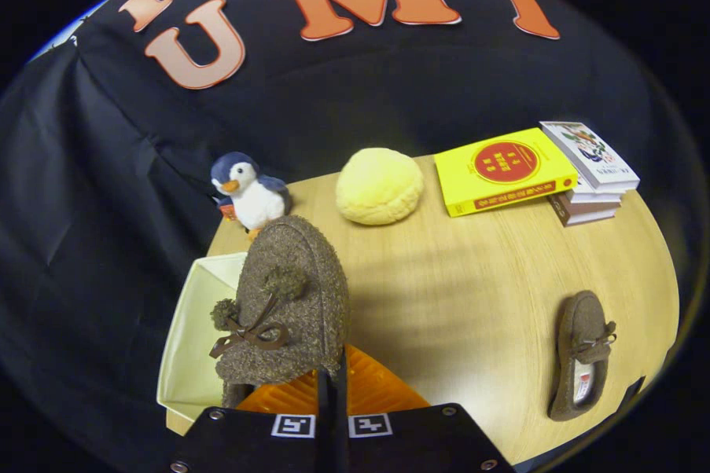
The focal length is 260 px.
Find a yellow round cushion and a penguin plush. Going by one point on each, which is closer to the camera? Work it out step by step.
Yellow round cushion: pixel (380, 182), depth ≈ 41.9 cm
Penguin plush: pixel (258, 194), depth ≈ 52.6 cm
Comparison: 41.9 < 52.6
Closer: yellow round cushion
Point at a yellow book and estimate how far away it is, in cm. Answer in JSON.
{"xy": [509, 169], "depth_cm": 38.1}
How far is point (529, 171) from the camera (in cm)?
34.8
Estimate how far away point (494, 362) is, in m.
0.27
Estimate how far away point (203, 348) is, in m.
0.32
